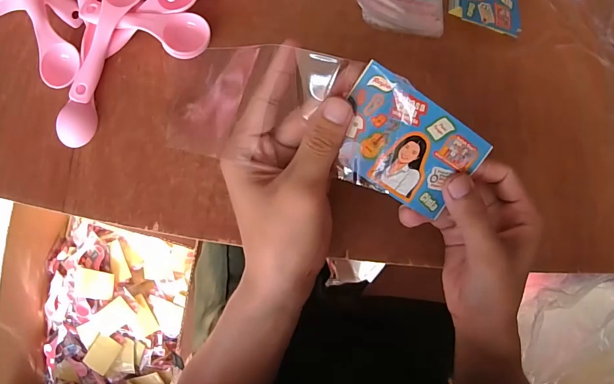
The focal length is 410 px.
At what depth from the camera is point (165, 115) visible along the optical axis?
28.7cm

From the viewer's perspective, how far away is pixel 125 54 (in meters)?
0.286

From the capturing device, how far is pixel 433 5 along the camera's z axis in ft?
1.055

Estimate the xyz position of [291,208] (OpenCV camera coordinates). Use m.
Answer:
(-0.008, 0.008, 0.216)

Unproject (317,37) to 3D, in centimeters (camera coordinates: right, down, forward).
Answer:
(0.8, -12.4, 31.1)

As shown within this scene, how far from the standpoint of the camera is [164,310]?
35.06 inches

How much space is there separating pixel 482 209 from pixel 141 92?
25.2 cm

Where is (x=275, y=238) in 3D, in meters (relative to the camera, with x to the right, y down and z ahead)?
(-0.017, 0.026, 0.222)

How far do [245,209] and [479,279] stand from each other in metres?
0.145

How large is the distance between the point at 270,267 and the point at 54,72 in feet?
0.739

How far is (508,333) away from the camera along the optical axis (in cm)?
25.2

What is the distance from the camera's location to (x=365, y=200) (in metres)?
0.292

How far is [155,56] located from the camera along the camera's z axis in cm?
28.9

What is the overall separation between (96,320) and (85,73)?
76.6 cm

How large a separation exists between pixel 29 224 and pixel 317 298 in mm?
633

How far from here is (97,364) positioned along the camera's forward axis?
2.687 ft

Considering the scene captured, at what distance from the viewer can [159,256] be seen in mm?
906
